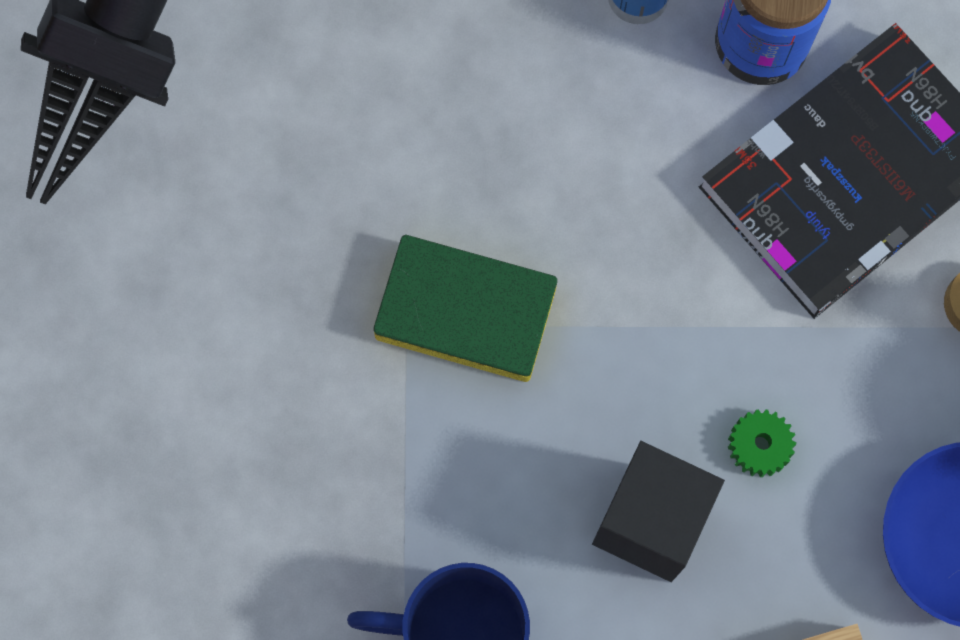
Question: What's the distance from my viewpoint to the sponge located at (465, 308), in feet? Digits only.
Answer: 4.5

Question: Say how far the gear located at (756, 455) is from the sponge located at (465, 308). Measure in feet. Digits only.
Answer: 0.7

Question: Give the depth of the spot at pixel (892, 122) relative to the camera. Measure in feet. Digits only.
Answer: 4.6

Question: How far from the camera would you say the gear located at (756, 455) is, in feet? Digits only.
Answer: 4.5

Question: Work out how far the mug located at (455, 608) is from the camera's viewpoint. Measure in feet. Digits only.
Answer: 4.4

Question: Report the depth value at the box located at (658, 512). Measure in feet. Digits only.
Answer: 4.2

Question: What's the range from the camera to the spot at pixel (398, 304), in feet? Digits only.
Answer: 4.5

